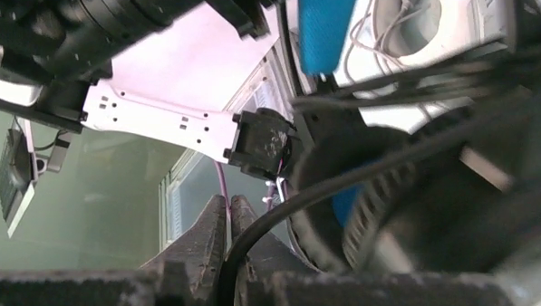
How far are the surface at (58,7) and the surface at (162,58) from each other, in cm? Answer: 58 cm
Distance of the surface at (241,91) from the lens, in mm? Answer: 848 mm
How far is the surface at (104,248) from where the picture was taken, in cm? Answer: 163 cm
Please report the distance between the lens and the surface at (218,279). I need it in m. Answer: 0.07 m
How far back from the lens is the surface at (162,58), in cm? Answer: 75 cm
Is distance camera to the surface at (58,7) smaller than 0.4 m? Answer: yes
